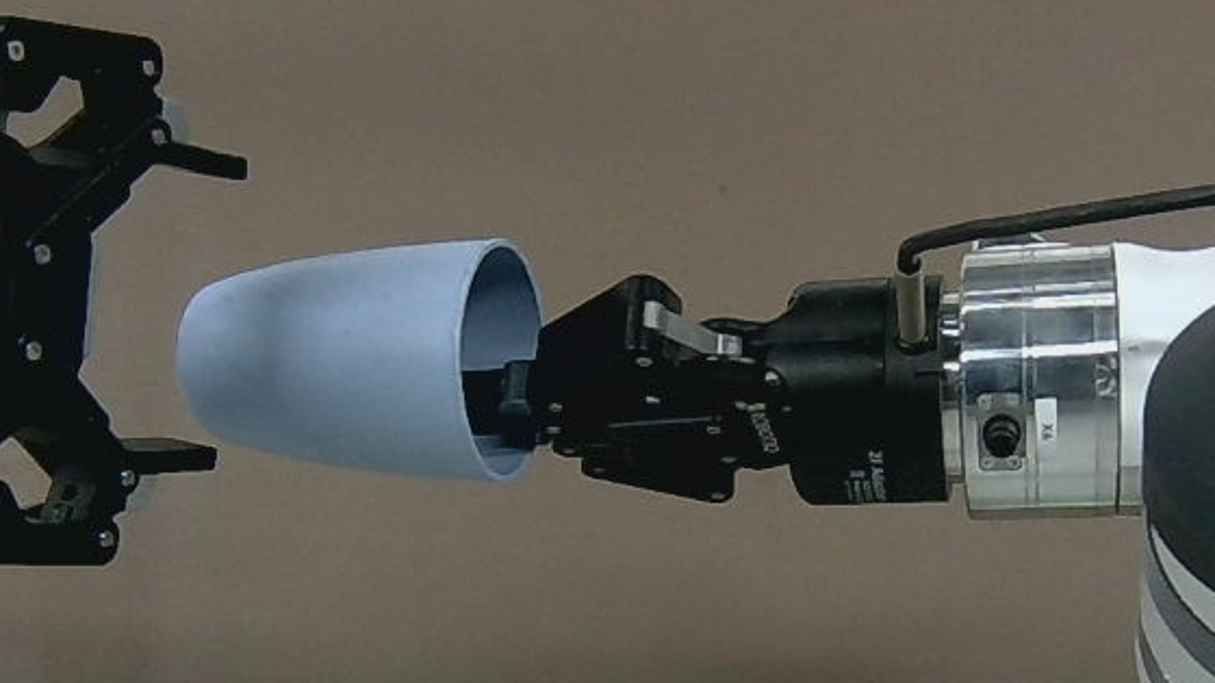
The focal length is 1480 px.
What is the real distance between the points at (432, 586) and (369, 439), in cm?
38.1
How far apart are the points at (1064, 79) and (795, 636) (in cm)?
37.0
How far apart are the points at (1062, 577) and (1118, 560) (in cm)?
3.4
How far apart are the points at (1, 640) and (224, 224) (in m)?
0.273
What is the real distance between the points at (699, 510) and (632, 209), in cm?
18.5
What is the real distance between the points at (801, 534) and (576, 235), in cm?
22.2
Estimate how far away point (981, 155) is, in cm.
87.7
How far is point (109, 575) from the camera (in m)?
0.847
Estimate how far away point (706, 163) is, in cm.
87.7
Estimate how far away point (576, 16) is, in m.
0.882
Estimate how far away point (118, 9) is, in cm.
87.8
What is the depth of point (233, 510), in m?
0.851
